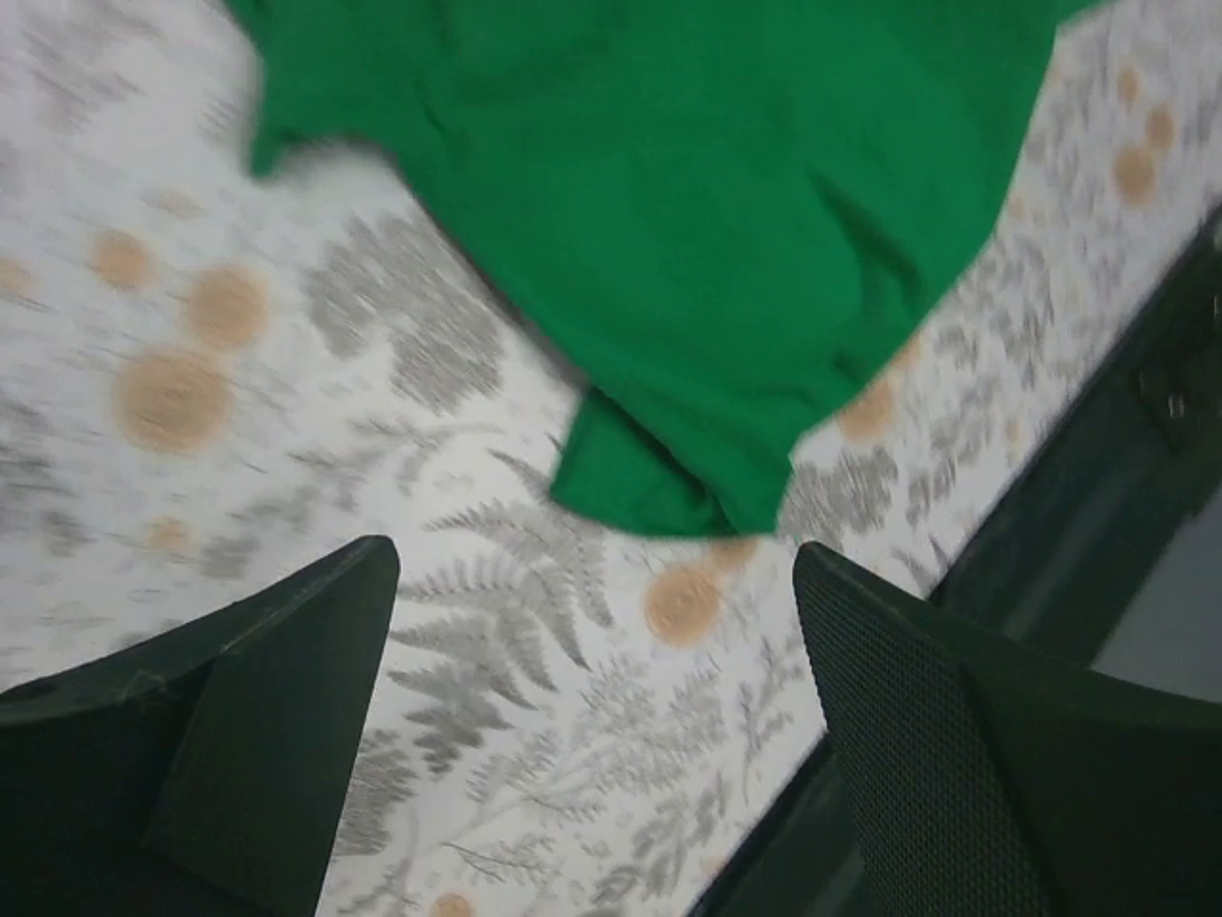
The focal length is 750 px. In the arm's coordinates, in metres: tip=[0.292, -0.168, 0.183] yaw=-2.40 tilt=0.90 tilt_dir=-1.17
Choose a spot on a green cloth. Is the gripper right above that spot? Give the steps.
Green cloth: pixel (728, 195)
Spot straight below the gripper: (426, 489)
Offset right in the image ≈ 0.141 m
Offset up in the image ≈ 0.138 m
Image right, in the arm's axes = (cos(yaw), sin(yaw)) = (cos(-2.40), sin(-2.40)) = (-0.737, -0.675)
Image up, in the arm's axes = (-sin(yaw), cos(yaw)) = (0.675, -0.737)
Move = offset right · image right + offset up · image up = 0.141 · (-0.737, -0.675) + 0.138 · (0.675, -0.737) = (-0.011, -0.197) m
Target = tip + move = (0.292, -0.168) + (-0.011, -0.197) = (0.281, -0.365) m
Length of the move = √((-0.011)² + (-0.197)²) = 0.197 m
Lined up (within 0.02 m)? 0.197 ≥ 0.02, so no
